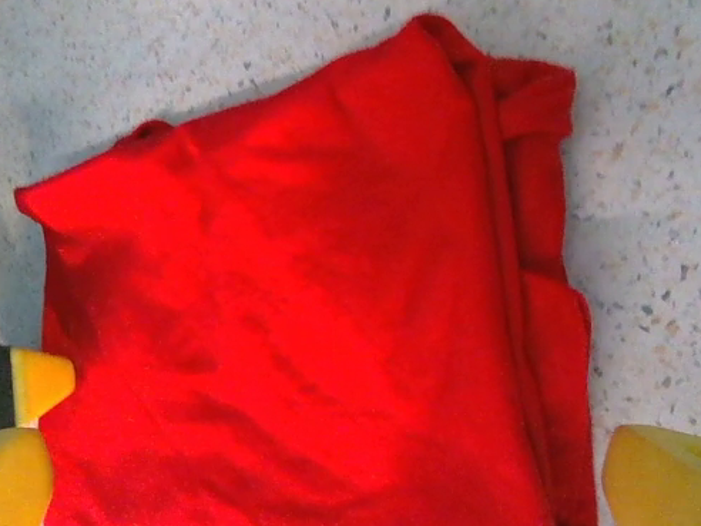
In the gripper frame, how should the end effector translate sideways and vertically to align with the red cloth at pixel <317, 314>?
Left: 0.2 cm; down: 4.2 cm

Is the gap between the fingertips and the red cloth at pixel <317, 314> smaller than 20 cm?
Yes

